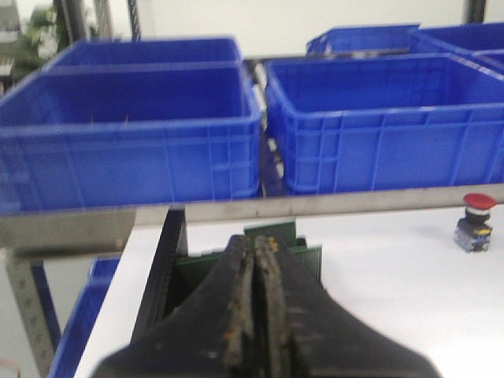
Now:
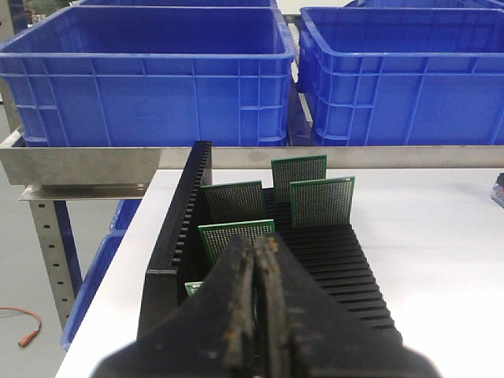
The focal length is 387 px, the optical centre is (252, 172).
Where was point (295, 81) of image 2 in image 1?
[265, 129]
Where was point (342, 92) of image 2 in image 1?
[307, 148]
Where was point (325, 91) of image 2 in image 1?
[292, 146]
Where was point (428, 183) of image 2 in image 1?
[394, 228]
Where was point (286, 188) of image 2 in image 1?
hidden
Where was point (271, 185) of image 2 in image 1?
hidden
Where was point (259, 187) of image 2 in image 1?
hidden
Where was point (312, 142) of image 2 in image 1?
[284, 192]
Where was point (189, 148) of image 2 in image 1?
[164, 207]
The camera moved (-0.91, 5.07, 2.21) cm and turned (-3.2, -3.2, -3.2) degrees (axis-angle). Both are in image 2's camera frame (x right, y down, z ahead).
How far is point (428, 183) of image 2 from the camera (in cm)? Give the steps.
In image 1: (394, 228)
Lens distortion: small
With the camera's turn undone = (394, 228) rotated by (3.2, 3.2, 3.2) degrees = (415, 216)
Parallax in y = 216 - 183 = 33 px
Pixels from centre = 216 - 172 = 44 px
Depth = (focal length × move down - pixels from centre × move ahead) / parallax = (387 × 5.07 - 44 × 2.21) / 33 = (1962.09 - 97.24) / 33 = 1864.85 / 33 = 56.5 cm
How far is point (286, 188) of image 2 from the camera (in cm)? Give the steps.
In image 1: hidden, so can't triangulate
Estimated depth ≈ 44.3 cm
